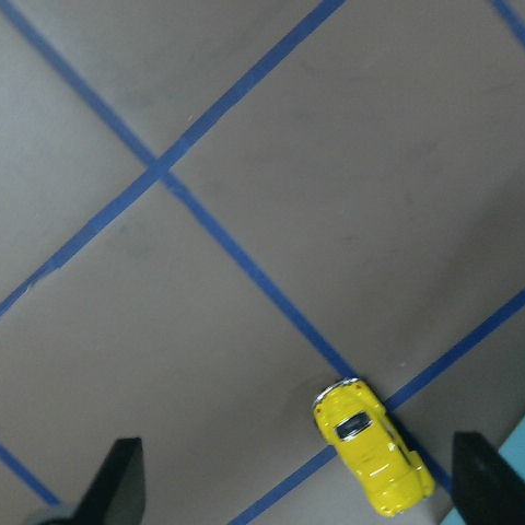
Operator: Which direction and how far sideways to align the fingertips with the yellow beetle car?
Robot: right 0.054 metres
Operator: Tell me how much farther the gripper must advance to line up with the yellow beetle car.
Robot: around 0.190 metres
